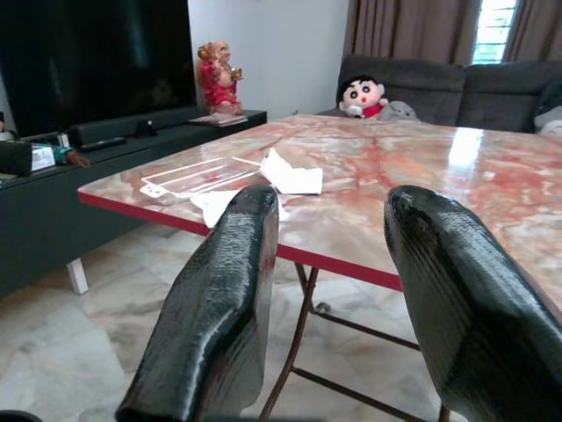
Tell me the distance from the viewpoint to the papers near [290, 175].
=> 22.6 inches
Pixel [494, 225] nearer to the lens than pixel [450, 207]?
=> no
Could you figure out which of pixel [342, 133] and pixel [465, 179] is farther away?
=> pixel [342, 133]
the camera and pixel [340, 267] more than 20 inches apart?
=> no
Camera-to-pixel [268, 163] range?
=> 21.5 inches
Say the depth of pixel [243, 263].
=> 2.4 inches
Measure how far the papers near [290, 175] and pixel [450, 207] are from each other.
=> 19.6 inches
